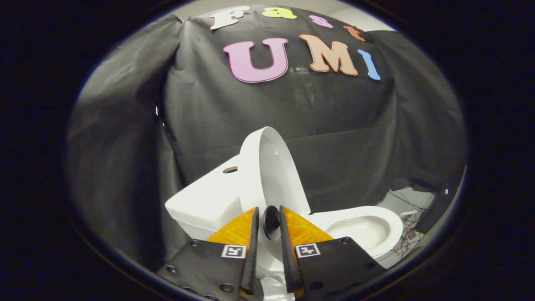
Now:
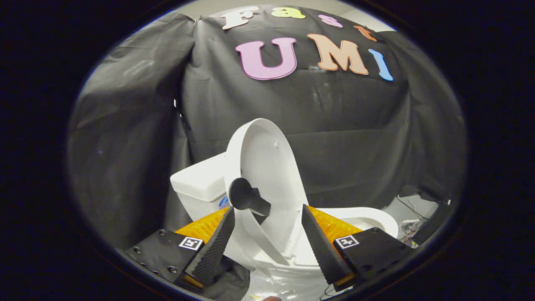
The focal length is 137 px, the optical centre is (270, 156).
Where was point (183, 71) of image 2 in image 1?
[165, 74]
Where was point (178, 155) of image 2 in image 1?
[166, 171]
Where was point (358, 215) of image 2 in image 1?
[360, 215]
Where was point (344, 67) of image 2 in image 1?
[335, 69]
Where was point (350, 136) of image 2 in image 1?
[342, 138]
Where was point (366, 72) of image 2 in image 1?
[356, 72]
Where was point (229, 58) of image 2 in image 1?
[216, 60]
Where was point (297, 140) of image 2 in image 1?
[291, 145]
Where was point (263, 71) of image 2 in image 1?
[253, 73]
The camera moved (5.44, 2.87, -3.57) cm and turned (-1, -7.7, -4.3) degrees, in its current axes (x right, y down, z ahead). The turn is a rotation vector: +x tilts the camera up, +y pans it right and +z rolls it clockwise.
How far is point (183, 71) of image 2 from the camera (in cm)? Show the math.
Match in image 1: (165, 74)
Lens distortion: too large to triangulate
Depth by eye ≈ 51.6 cm
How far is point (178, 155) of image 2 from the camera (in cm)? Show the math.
Match in image 1: (166, 171)
Lens distortion: too large to triangulate
Depth by eye ≈ 56.9 cm
